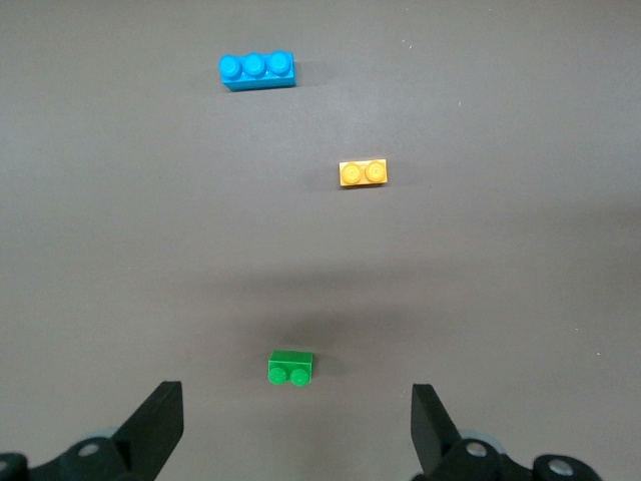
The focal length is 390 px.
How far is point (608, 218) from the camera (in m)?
0.56
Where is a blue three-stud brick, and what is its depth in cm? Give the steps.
Pixel: (254, 70)
Opposite edges: (220, 73), (294, 68)
Span in pixels = sqrt((294 - 220)^2 + (73 - 68)^2) = 74 px
Real span ≈ 9.4 cm
Distance from the camera = focal length * real span / span in pixels = 390 * 9.4 / 74 = 49.5 cm
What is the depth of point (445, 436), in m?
0.12
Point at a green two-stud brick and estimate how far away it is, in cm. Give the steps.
Pixel: (287, 365)
Opposite edges: (268, 366), (312, 370)
Span in pixels = sqrt((312 - 268)^2 + (370 - 366)^2) = 44 px
Real span ≈ 6.5 cm
Distance from the camera = focal length * real span / span in pixels = 390 * 6.5 / 44 = 57.6 cm
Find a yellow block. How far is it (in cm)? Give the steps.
Pixel: (357, 172)
Opposite edges: (339, 174), (386, 170)
Span in pixels = sqrt((386 - 339)^2 + (174 - 170)^2) = 47 px
Real span ≈ 6.2 cm
Distance from the camera = focal length * real span / span in pixels = 390 * 6.2 / 47 = 51.4 cm
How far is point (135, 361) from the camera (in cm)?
61.0
